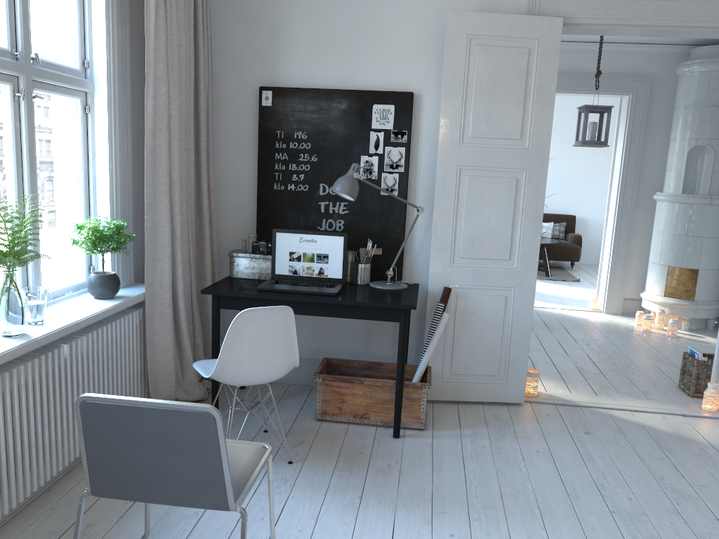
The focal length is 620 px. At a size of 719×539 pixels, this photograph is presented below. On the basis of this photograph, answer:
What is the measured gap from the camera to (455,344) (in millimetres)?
3881

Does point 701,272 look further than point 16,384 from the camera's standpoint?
Yes

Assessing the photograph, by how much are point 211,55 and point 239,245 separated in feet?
3.88

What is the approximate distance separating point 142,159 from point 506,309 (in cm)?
233

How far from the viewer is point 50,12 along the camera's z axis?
2.81m

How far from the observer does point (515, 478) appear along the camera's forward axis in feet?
9.91

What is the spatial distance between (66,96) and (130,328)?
3.84ft

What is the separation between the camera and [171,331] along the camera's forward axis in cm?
342

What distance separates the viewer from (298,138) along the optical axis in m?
3.86

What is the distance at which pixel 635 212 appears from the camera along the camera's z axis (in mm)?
6653

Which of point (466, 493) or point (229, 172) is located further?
point (229, 172)

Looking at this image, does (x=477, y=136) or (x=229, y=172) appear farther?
(x=229, y=172)

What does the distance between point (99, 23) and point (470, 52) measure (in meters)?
1.98

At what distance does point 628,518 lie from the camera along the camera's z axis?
272cm

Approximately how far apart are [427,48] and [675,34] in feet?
4.77

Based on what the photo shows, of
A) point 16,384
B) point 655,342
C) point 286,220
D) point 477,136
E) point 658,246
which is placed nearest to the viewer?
point 16,384

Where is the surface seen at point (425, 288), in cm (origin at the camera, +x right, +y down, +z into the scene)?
(42, 5, 399)

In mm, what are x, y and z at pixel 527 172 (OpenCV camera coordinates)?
(1001, -643, 3705)

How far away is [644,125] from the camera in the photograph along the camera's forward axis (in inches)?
253

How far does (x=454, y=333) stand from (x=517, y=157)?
1.12 metres

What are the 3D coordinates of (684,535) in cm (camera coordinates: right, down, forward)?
(137, 107, 262)

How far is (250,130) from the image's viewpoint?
3.94 metres

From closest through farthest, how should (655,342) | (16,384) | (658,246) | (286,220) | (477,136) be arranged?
1. (16,384)
2. (477,136)
3. (286,220)
4. (655,342)
5. (658,246)
